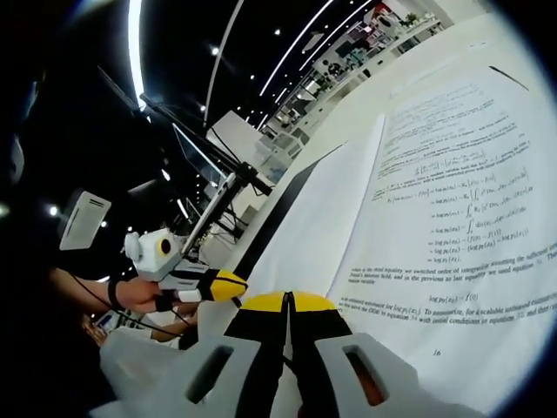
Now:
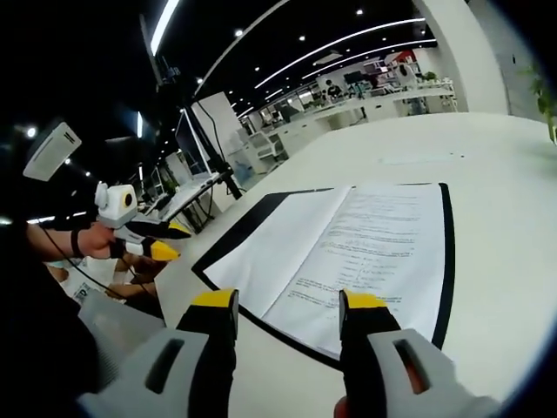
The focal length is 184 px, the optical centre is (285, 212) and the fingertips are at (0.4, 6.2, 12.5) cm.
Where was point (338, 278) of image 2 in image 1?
[434, 242]
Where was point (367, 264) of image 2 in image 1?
[474, 192]
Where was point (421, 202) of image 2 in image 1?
[481, 85]
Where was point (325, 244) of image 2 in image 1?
[384, 190]
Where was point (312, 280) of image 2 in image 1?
[378, 268]
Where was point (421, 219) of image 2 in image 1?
[497, 100]
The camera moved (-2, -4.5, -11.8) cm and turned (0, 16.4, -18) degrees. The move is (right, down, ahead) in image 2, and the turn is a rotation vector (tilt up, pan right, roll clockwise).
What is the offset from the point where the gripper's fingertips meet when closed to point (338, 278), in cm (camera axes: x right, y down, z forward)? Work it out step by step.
In image 1: (434, 242)
Lens distortion: too large to triangulate
Estimated depth ≈ 20.3 cm
Right of the camera ≈ 6.4 cm
Down from the camera ≈ 7.8 cm
From the fingertips = (right, down, depth) - fingertips = (6.4, 7.8, 20.3) - (0.4, 6.2, 12.5) = (6.0, 1.6, 7.8) cm
If I closed now, would that point be between the fingertips? no
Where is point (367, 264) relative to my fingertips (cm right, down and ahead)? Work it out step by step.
In image 1: (474, 192)
Lens distortion: noticeable, but triangulation still works here
With the camera's turn undone = (474, 192) rotated by (0, -16.4, 18) degrees = (387, 236)
Shift in y = 236 - 264 = -28 px
Pixels from centre = 236 - 212 = 24 px
Depth = (focal length * move down - pixels from centre * move ahead) / shift = (184 * (-4.5) - 24 * (-11.8)) / (-28) = (-828 - (-283.2)) / (-28) = -544.8 / (-28) = 19.5 cm
Right of the camera ≈ 9.6 cm
Down from the camera ≈ 6.0 cm
From the fingertips = (right, down, depth) - fingertips = (9.6, 6.0, 19.5) - (0.4, 6.2, 12.5) = (9.2, -0.2, 7.0) cm
If I closed now, would that point be between the fingertips? no
